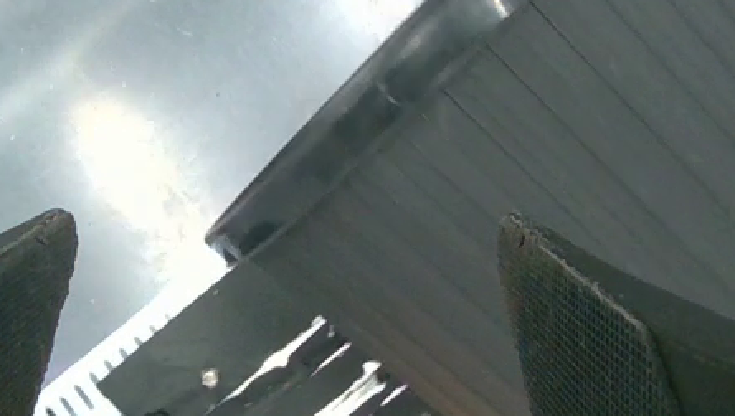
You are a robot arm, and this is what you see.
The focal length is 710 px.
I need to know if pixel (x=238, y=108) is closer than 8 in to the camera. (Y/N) N
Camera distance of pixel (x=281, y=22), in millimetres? 417
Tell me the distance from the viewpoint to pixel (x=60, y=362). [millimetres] 411
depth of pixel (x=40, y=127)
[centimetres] 41.0
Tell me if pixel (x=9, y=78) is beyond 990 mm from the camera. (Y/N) N
